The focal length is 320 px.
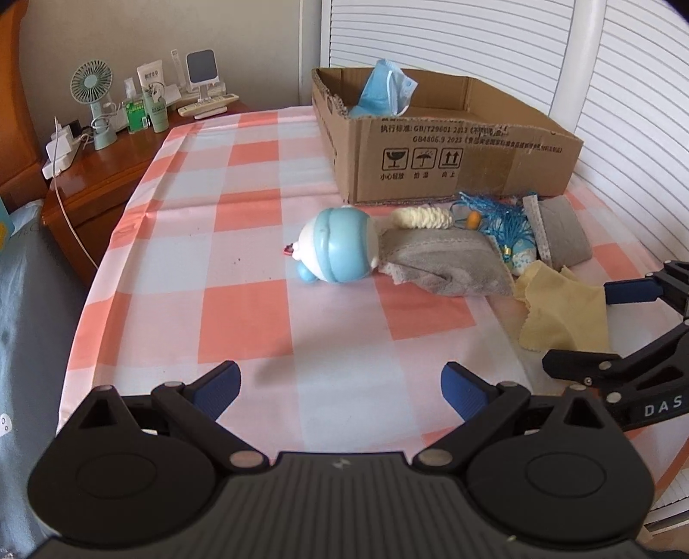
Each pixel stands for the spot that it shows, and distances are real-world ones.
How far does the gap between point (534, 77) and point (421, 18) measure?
298 millimetres

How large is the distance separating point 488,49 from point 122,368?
2.315 ft

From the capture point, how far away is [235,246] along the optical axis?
0.23 meters

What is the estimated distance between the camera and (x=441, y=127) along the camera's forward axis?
0.21 meters

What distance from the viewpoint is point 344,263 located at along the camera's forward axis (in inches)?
7.00

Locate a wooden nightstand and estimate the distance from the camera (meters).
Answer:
[99,181], 0.416 meters

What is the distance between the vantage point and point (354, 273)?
184 millimetres

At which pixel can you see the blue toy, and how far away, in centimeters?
(338,245), 17.4 centimeters

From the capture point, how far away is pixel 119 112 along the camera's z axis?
526 mm

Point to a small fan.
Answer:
(92, 102)

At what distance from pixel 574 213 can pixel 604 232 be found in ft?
0.25

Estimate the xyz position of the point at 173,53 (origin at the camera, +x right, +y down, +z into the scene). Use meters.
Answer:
(-0.411, -0.581, 0.550)

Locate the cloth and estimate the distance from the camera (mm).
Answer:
[564,310], 179 mm

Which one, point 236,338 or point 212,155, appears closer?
point 236,338

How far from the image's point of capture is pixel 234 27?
0.65 m

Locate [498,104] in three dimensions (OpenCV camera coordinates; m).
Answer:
(0.222, -0.259, 0.358)

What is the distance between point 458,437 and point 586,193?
411mm

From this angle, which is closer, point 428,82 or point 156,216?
point 156,216

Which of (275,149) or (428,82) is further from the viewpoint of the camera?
(428,82)

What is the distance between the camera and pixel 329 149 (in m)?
0.29

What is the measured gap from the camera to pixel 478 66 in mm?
473
